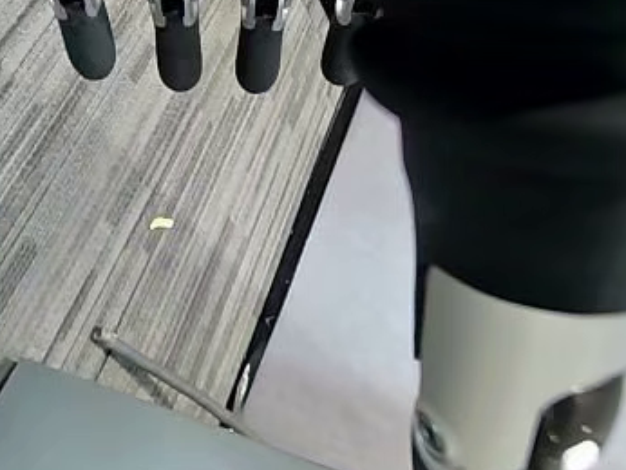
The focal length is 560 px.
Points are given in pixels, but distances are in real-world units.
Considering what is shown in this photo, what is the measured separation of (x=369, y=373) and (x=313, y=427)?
14.7 cm

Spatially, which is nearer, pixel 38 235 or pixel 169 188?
pixel 38 235

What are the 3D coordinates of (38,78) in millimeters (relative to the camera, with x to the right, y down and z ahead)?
(-380, -217, 732)

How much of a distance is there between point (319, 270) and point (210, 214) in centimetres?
31.4

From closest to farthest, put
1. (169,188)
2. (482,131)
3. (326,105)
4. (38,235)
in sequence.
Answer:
(482,131), (38,235), (169,188), (326,105)

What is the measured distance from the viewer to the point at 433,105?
0.204 feet

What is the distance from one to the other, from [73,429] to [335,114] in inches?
42.69

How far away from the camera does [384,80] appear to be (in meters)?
0.067

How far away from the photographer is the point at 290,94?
1.299m

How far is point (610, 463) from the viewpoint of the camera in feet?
2.982

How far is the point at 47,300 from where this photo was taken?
30.19 inches

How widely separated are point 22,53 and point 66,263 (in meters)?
0.300

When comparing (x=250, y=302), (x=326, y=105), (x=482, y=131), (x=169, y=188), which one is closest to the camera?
(x=482, y=131)

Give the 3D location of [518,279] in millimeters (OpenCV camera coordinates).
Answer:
(23, 5, 68)

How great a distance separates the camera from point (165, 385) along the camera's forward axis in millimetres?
983

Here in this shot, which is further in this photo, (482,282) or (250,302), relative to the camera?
(250,302)

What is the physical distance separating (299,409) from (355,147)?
0.660m

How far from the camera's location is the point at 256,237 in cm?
121.2

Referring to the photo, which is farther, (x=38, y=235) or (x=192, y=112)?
(x=192, y=112)

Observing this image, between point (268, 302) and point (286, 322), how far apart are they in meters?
0.067

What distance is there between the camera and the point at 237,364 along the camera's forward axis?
1.177 m

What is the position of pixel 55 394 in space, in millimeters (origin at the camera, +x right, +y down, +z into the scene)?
(-309, 191, 651)

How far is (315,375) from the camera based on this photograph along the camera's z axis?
1.143 meters
